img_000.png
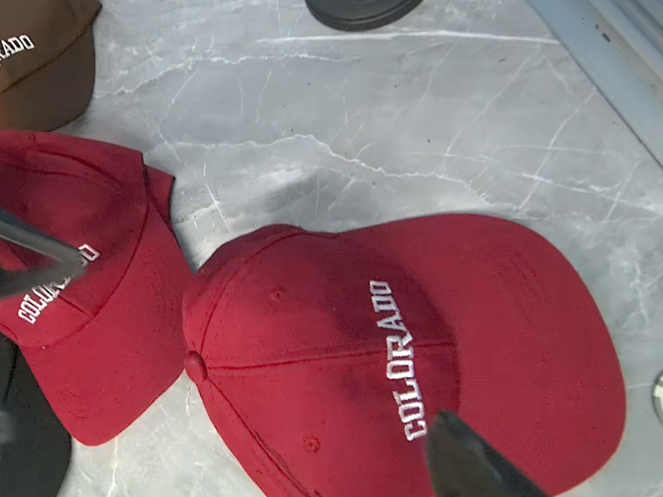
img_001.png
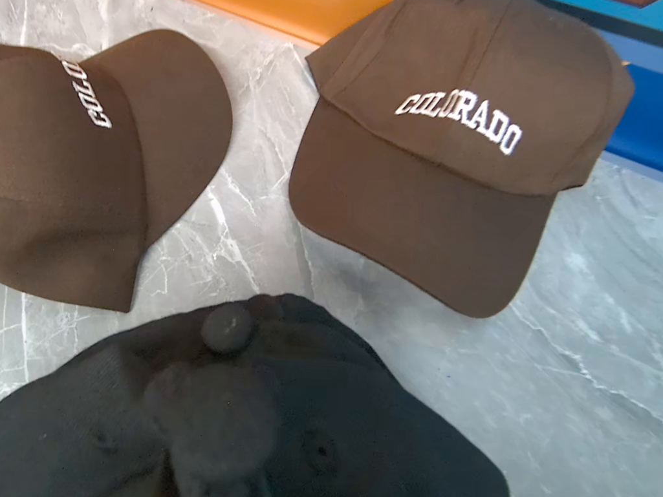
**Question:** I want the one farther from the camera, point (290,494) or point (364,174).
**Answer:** point (364,174)

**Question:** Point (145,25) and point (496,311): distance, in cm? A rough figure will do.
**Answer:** 34 centimetres

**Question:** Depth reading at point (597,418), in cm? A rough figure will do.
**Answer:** 29 centimetres

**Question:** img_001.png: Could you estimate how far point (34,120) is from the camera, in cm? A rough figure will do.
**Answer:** 18 centimetres

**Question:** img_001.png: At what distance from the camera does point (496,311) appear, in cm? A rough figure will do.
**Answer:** 29 centimetres

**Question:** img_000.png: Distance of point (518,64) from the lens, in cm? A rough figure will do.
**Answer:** 35 centimetres

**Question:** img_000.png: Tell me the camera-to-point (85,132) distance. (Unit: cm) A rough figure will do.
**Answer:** 42 centimetres

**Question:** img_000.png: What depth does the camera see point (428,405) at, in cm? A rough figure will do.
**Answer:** 26 centimetres

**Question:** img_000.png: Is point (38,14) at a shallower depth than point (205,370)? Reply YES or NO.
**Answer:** NO

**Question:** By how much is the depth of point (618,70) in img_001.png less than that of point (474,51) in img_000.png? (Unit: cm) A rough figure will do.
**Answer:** 5 centimetres

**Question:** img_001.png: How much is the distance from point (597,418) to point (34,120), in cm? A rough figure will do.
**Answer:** 33 centimetres

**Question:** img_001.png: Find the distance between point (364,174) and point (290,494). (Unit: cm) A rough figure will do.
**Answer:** 21 centimetres

